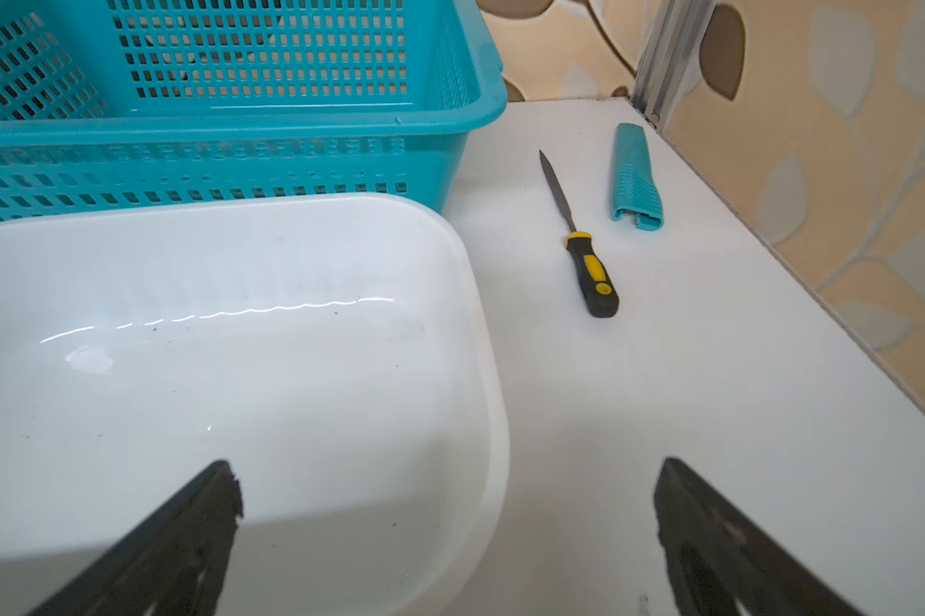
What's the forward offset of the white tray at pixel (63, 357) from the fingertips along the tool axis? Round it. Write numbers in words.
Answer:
Ten centimetres
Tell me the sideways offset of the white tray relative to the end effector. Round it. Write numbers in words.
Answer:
Left by nineteen centimetres
